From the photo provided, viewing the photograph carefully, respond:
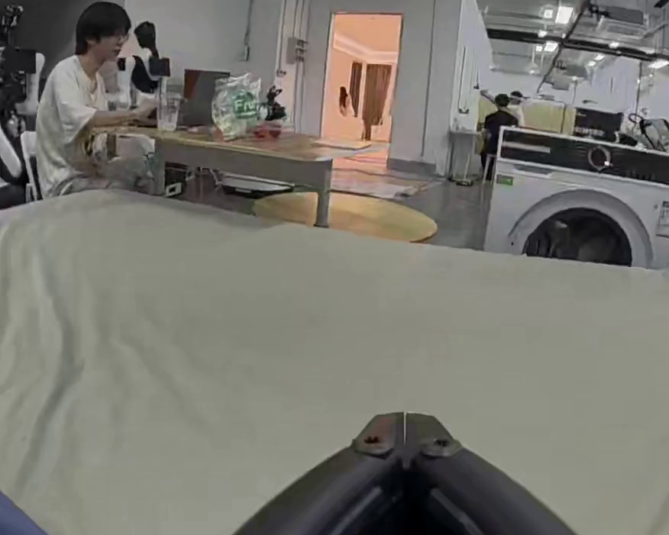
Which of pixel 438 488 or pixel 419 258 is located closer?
pixel 438 488

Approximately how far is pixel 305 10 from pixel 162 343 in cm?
661.9

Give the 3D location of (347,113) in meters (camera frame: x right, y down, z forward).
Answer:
(0.157, -2.395, 6.492)

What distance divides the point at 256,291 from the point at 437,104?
5.834 meters

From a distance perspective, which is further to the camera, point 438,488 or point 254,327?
point 254,327

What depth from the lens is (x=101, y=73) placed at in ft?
5.203

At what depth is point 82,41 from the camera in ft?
4.612

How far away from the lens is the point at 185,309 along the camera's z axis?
567 millimetres

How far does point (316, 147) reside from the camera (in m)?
1.205

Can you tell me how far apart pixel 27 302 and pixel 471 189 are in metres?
5.517

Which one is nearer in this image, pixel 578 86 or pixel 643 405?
pixel 643 405

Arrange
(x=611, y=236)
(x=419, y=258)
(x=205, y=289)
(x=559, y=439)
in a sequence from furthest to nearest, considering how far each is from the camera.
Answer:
(x=611, y=236)
(x=419, y=258)
(x=205, y=289)
(x=559, y=439)

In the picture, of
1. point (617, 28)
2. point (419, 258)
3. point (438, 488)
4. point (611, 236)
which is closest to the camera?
point (438, 488)

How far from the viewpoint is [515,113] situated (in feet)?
18.348

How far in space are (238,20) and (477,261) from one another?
20.205ft

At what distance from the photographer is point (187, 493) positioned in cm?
28.8

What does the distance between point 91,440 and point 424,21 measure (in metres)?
6.429

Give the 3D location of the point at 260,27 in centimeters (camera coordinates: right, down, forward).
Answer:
(-115.6, -338.3, 555.6)

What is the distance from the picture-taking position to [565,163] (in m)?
1.074

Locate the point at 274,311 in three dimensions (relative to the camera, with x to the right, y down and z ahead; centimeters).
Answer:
(-8.2, 6.0, 58.9)

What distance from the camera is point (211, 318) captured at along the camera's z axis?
553mm

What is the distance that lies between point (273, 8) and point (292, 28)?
0.422 metres

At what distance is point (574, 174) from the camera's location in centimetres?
107.1
